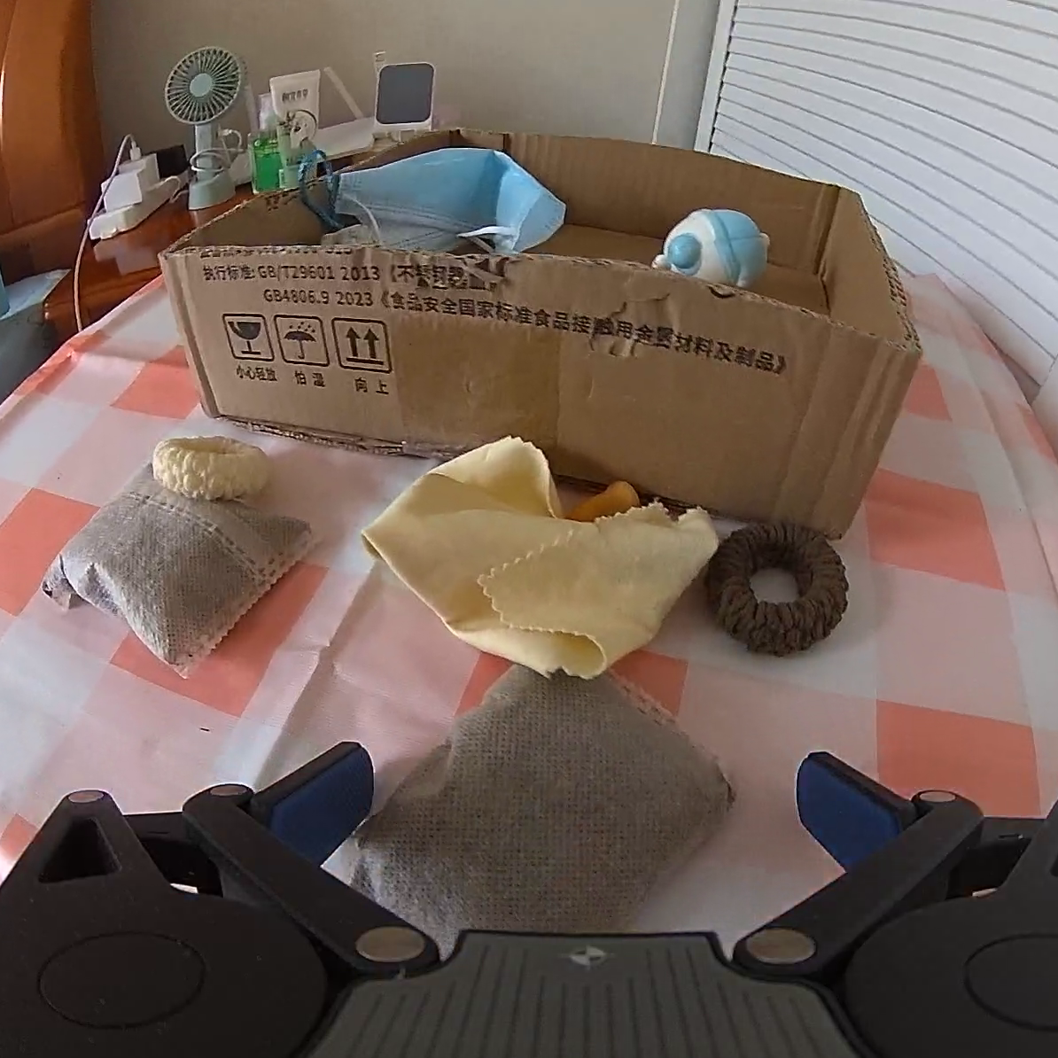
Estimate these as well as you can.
Prompt: When the open brown cardboard box seen at (x=557, y=366) is moved to the pink-and-white checked cloth seen at (x=921, y=729), does it go right or left in the photo?
Response: Right.

Prompt: Compared with the grey non-woven fabric pouch, is the pink-and-white checked cloth seen at (x=921, y=729) further right or left in the photo?
Response: Right.

Prompt: So in this shot, is the small blue-and-white round toy right or left of the open brown cardboard box seen at (x=557, y=366)?
Response: Right.

Prompt: On the image's horizontal axis, does the small blue-and-white round toy fall left or right of the crumpled pale yellow cloth seen at (x=544, y=561)?
Response: Right.

